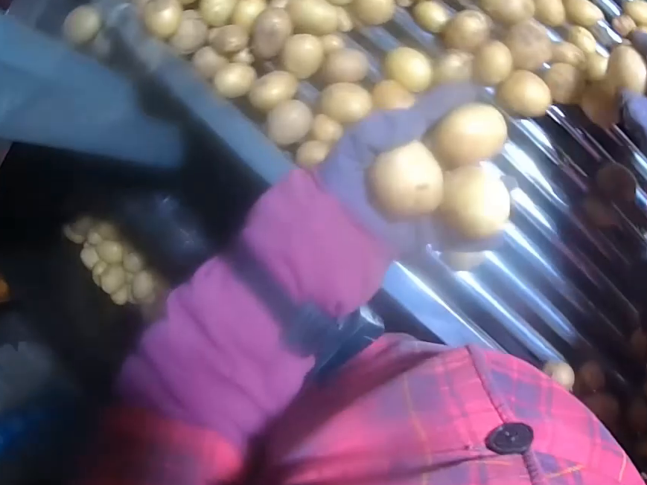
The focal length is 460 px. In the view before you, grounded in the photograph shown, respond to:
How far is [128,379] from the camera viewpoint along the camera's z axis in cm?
27.1

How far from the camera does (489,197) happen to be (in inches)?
10.82

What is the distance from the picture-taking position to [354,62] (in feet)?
1.29

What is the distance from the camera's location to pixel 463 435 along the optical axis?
187 mm

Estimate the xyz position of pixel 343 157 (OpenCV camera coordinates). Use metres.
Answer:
(0.012, -0.052, 0.279)

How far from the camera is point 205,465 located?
8.94 inches

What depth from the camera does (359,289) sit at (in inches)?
11.87

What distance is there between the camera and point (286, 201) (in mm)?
285

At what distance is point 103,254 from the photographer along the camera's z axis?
2.536 feet

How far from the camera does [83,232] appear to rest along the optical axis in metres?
0.79

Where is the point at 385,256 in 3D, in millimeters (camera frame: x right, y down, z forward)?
(40, 9, 298)

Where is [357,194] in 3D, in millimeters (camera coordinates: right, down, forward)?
(21, -30, 285)
